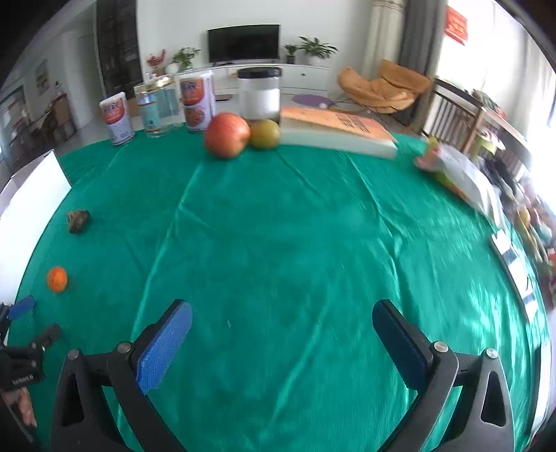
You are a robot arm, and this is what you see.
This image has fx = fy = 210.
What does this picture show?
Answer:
It shows a table covered with a green cloth, with containers, round fruit and other items around its edges, robot grippers in the foreground and a room behind.
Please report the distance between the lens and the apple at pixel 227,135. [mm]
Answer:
253 mm
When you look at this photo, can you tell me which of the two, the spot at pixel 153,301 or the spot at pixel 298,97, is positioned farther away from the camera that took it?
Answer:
The spot at pixel 298,97
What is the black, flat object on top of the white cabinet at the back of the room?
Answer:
A screen, probably a TV
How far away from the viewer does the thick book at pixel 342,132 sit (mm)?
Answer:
309 mm
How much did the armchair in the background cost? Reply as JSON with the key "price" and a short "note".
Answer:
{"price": null, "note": "The photo can't show what the armchair cost."}
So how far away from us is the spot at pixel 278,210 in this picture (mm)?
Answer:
231 mm
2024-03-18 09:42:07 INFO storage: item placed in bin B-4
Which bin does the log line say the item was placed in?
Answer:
The log line says the item was placed in bin B-4.
